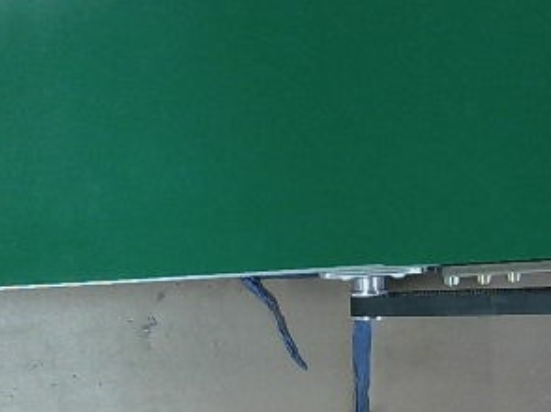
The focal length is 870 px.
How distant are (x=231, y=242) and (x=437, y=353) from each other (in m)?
0.143

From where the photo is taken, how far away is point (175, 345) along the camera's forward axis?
0.480 meters

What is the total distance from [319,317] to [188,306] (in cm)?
7.3

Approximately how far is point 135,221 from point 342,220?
96 millimetres

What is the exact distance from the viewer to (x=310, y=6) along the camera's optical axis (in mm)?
405

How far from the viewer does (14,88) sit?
413mm

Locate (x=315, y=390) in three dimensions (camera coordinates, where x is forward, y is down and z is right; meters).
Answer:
(0.476, 0.102, 0.022)

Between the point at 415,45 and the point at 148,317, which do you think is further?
the point at 148,317

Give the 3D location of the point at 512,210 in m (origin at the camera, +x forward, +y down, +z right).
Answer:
(0.397, 0.002, 0.107)

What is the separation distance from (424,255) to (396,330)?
0.088 metres

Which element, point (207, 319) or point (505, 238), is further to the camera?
point (207, 319)

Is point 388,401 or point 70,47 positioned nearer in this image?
point 70,47

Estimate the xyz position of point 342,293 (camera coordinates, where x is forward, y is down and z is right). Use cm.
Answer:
(47.5, 4.8, 3.6)

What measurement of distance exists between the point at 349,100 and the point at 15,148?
0.514 ft

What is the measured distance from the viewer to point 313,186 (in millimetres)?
403

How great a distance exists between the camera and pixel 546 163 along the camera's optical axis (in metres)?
0.397

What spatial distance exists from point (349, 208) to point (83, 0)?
0.155 meters

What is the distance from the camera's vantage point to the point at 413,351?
0.473 m

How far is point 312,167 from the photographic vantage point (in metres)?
0.403

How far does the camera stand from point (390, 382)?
1.554ft

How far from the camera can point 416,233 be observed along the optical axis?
39.9 cm
